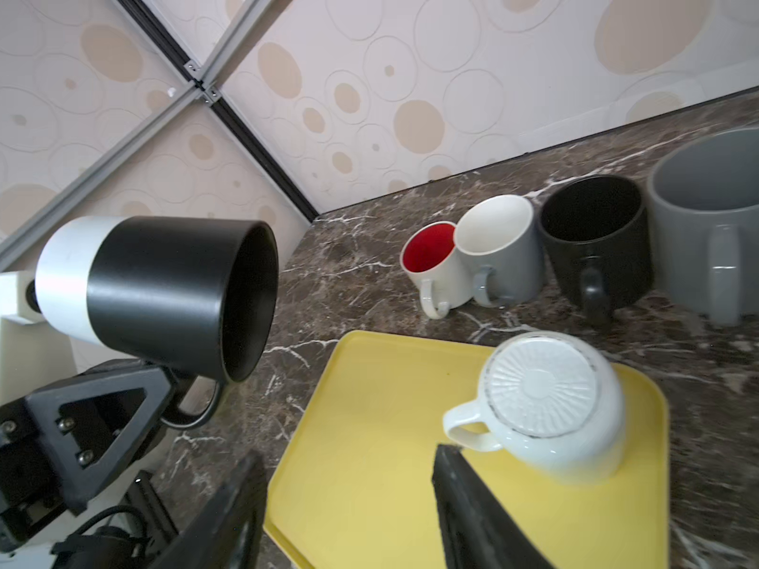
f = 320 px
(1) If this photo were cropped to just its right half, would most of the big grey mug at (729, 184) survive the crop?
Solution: Yes.
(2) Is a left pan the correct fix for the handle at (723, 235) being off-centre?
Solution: No.
